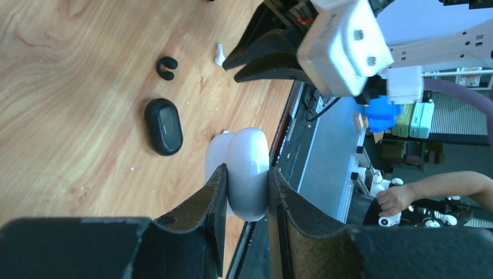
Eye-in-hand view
The white case at pixel <420, 128>: how long?
roughly 0.52 metres
